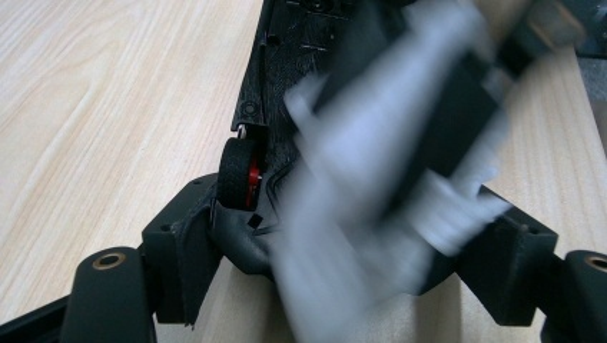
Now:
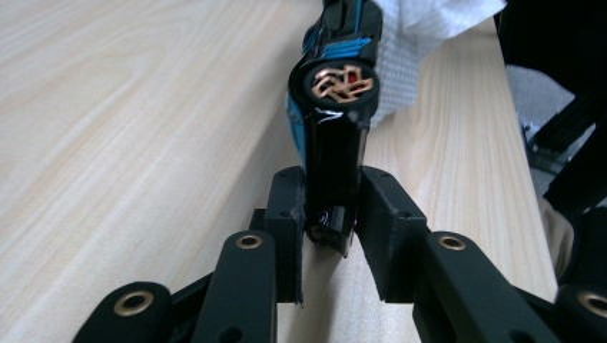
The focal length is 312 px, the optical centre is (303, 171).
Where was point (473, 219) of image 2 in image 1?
[507, 177]
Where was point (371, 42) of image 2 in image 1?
moved
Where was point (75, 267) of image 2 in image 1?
hidden
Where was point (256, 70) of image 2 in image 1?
[222, 43]
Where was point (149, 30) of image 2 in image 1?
[101, 26]
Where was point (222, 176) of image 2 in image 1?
hidden
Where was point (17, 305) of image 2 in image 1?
out of view
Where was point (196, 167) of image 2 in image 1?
[167, 181]
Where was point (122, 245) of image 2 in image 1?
hidden
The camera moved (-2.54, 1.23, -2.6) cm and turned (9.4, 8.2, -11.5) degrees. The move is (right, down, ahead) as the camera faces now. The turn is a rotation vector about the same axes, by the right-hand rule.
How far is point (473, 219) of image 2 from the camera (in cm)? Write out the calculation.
In image 1: (507, 177)
Lens distortion: small
Corrected for the turn = (507, 177) rotated by (-9.4, -8.2, 11.5) degrees = (443, 261)
Shift in y = 261 - 219 = 42 px
Pixels from centre = 261 - 171 = 90 px
Depth = (focal length * move down - pixels from centre * move ahead) / shift = (312 * 1.23 - 90 * (-2.6)) / 42 = (383.76 - (-234)) / 42 = 617.76 / 42 = 14.7 cm
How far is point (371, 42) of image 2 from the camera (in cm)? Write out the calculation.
In image 1: it moved, so can't triangulate
Depth by eye: about 8.3 cm
